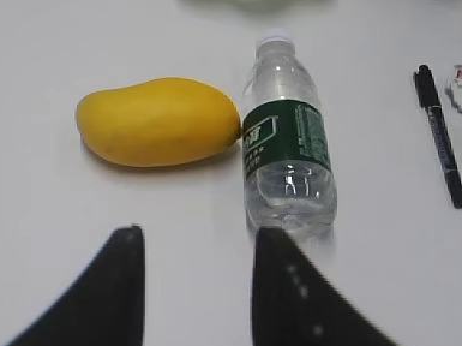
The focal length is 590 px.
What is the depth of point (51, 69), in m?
0.505
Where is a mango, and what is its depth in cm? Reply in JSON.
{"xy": [169, 120], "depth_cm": 40.7}
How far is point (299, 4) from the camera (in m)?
0.583
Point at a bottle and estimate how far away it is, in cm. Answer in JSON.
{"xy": [289, 190], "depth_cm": 37.5}
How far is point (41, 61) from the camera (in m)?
0.511
